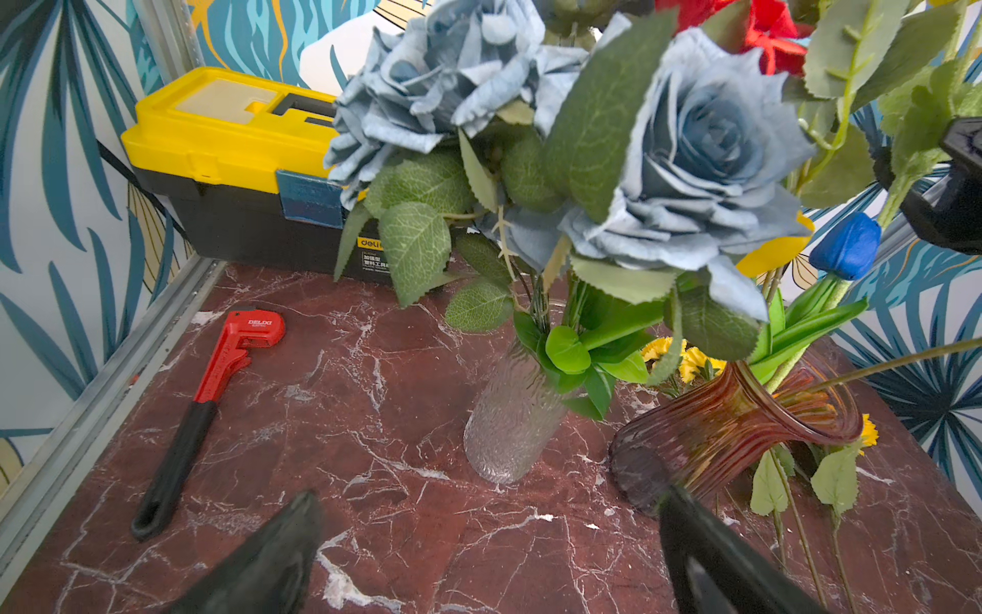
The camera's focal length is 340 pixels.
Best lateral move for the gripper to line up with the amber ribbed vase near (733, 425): right.
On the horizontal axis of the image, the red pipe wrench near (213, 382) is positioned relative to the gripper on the left.
